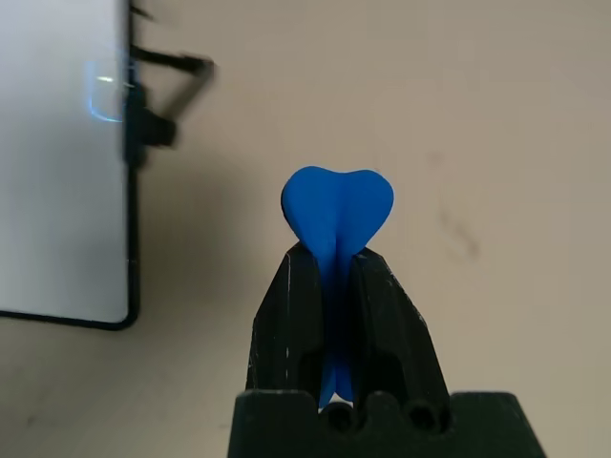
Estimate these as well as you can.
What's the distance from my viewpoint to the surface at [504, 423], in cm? From the viewpoint of this photo, the surface at [504, 423] is 6.2 centimeters away.
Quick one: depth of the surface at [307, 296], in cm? Measured from the camera, the surface at [307, 296] is 9.3 centimeters away.
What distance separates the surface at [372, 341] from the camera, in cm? The camera sees the surface at [372, 341] at a depth of 8.3 centimeters.
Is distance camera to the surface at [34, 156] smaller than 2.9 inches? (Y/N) N
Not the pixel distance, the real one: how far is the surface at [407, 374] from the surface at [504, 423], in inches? The distance separating the surface at [407, 374] and the surface at [504, 423] is roughly 0.7 inches.
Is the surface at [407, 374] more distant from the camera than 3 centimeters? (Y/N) Y
